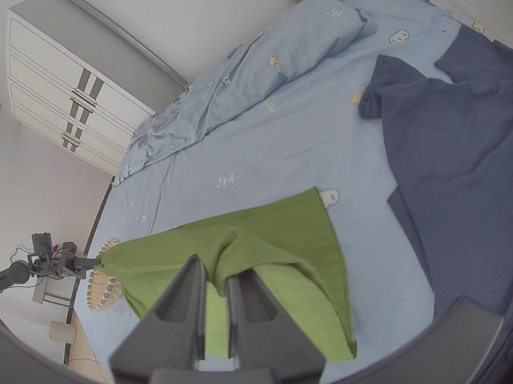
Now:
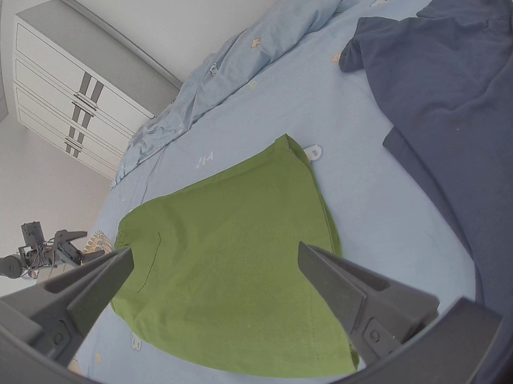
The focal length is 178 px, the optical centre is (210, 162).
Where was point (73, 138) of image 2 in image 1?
[71, 134]
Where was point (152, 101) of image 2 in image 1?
[153, 97]
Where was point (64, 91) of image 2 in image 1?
[61, 87]
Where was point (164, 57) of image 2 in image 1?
[164, 52]
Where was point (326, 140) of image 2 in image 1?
[342, 187]
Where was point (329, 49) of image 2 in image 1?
[348, 85]
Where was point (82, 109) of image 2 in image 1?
[81, 105]
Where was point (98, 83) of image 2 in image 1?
[97, 79]
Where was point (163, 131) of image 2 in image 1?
[172, 138]
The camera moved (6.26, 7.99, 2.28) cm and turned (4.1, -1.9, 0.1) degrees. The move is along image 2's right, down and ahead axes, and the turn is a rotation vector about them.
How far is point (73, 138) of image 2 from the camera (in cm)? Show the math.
Match in image 1: (71, 134)
Lens distortion: too large to triangulate
Depth by eye: about 176.2 cm
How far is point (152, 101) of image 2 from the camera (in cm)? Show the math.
Match in image 1: (153, 97)
Lens distortion: small
Without the rotation = (153, 97) rotated by (-4.1, 1.9, -0.1) degrees = (161, 112)
Disparity in y = 112 - 101 = 11 px
Pixels from centre = 112 - 162 = -50 px
Depth = (focal length * move down - pixels from centre * move ahead) / disparity = (178 * 7.99 - (-50) * 2.28) / 11 = (1422.22 - (-114)) / 11 = 1536.22 / 11 = 139.7 cm
